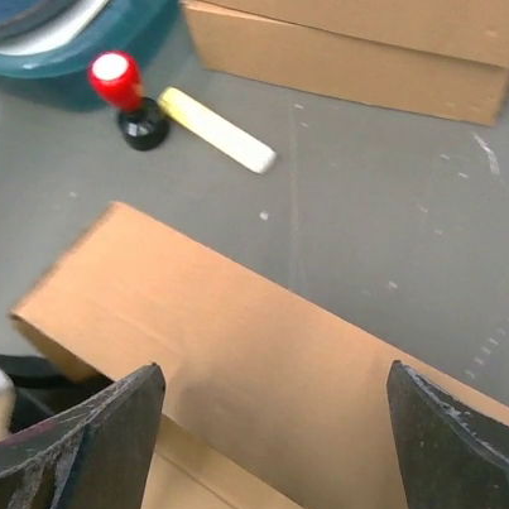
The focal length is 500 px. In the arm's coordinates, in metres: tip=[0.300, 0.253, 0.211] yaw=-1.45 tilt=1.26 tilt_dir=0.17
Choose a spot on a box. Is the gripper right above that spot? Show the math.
Box: pixel (239, 43)
Going straight down, the gripper lands at: (282, 385)
Offset right in the image ≈ -0.055 m
Offset up in the image ≈ 0.314 m
Image right, in the arm's axes = (cos(yaw), sin(yaw)) = (cos(-1.45), sin(-1.45)) = (0.121, -0.993)
Image up, in the arm's axes = (-sin(yaw), cos(yaw)) = (0.993, 0.121)
Move = offset right × image right + offset up × image up = -0.055 × (0.121, -0.993) + 0.314 × (0.993, 0.121) = (0.305, 0.093) m
Goal = tip + move = (0.300, 0.253) + (0.305, 0.093) = (0.605, 0.346) m
Distance to move = √(0.305² + 0.093²) = 0.319 m
Lined up (within 0.02 m)? 0.319 ≥ 0.02, so no
